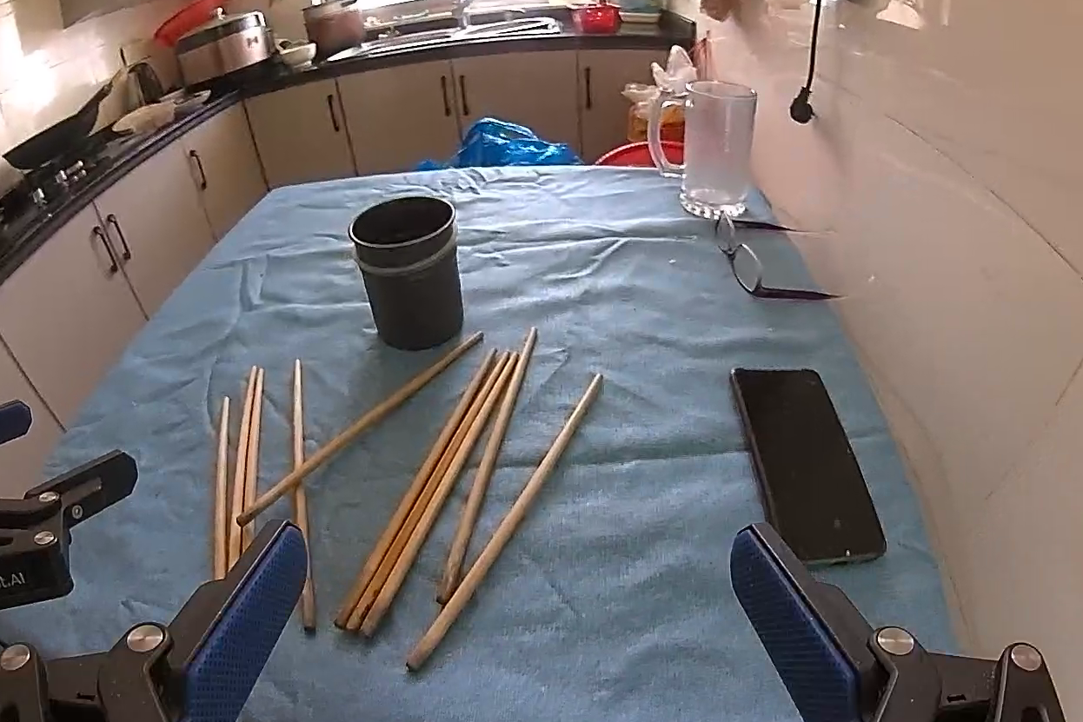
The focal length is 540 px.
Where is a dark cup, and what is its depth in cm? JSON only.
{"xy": [405, 304], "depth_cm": 39.3}
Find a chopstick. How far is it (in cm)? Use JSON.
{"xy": [511, 519], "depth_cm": 29.8}
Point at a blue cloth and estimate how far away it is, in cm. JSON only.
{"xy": [603, 700], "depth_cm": 22.1}
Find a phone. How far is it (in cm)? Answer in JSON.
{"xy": [815, 496], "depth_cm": 28.6}
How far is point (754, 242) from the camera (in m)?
0.520
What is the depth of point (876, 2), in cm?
40.1
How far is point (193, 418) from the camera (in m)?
0.382
